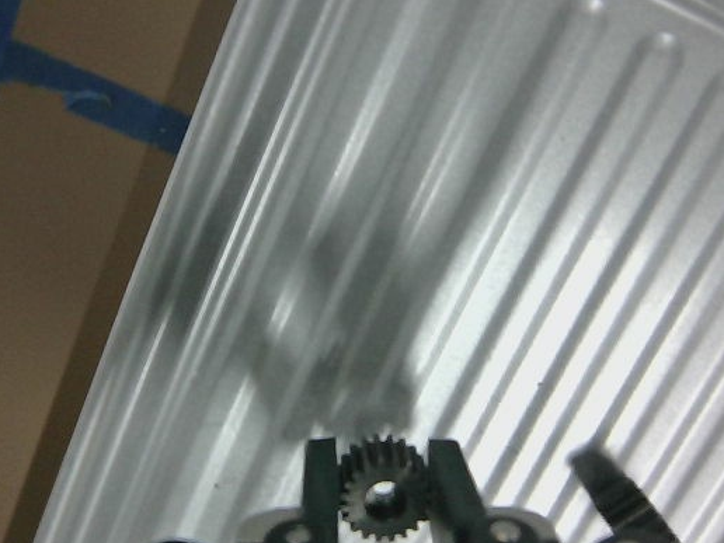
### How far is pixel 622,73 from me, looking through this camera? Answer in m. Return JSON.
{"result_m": 0.150}

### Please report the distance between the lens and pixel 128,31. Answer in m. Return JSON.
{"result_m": 0.138}

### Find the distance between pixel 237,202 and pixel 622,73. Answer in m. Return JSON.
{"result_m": 0.093}

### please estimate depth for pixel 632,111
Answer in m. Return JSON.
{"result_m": 0.152}

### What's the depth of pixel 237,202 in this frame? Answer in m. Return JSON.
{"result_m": 0.149}

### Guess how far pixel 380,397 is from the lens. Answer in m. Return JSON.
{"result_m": 0.166}

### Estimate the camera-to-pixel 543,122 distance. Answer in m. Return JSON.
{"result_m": 0.151}

